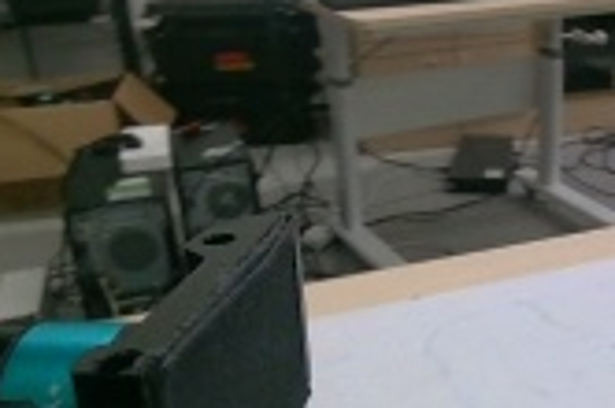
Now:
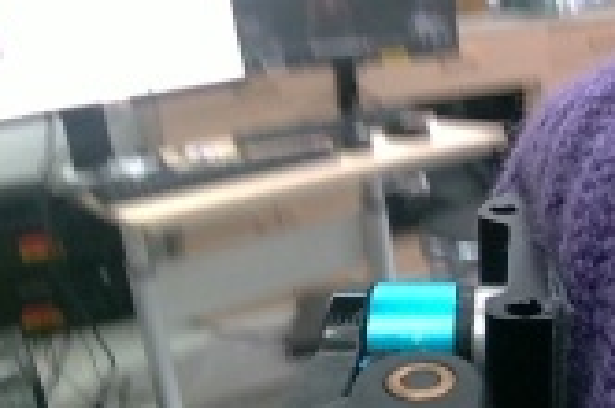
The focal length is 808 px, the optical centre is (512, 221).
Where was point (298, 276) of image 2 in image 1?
[468, 115]
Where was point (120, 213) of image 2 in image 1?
[340, 14]
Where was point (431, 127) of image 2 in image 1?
out of view
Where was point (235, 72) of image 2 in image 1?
out of view
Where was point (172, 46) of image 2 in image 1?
out of view
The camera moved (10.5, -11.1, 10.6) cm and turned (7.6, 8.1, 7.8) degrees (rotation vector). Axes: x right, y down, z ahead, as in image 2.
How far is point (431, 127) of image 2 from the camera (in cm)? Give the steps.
In image 1: out of view, so can't triangulate
Estimated depth: about 186.0 cm
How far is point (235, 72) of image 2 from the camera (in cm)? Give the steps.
In image 1: out of view, so can't triangulate
Estimated depth: about 170.0 cm
